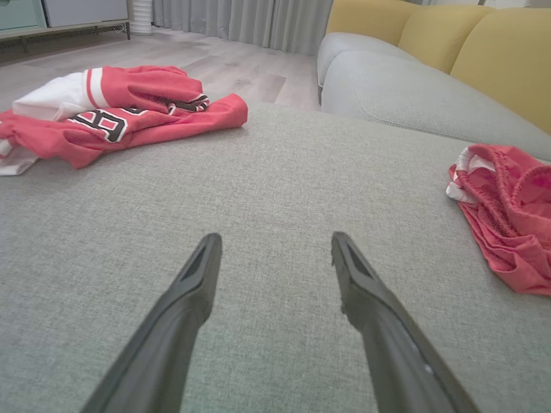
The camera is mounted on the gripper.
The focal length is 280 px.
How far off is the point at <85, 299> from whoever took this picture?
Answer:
approx. 0.146 meters
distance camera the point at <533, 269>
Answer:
approx. 0.176 meters
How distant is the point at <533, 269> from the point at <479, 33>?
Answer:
approx. 1.562 meters
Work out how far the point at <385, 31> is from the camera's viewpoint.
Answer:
approx. 2.424 meters
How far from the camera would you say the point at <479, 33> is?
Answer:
approx. 1.262 meters
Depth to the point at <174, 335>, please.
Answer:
approx. 0.065 meters
